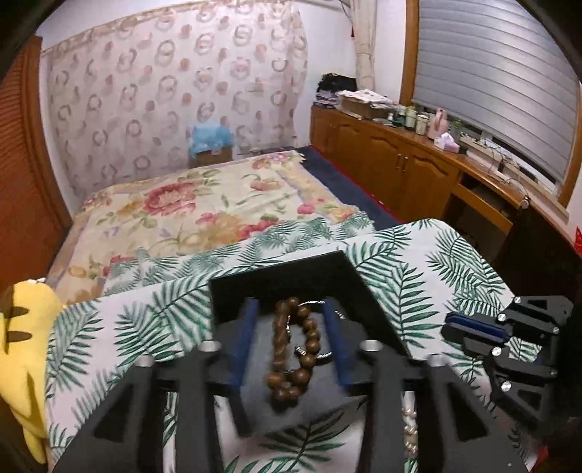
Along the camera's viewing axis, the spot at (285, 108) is 1.76m out.
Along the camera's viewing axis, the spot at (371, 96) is 1.36m out.
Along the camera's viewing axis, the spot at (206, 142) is 1.61m out.
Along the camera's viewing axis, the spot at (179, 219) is 0.80m out.
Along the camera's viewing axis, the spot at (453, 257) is 0.29m out.
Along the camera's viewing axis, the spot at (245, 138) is 1.81m out.
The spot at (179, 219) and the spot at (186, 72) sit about 1.39m from each other.
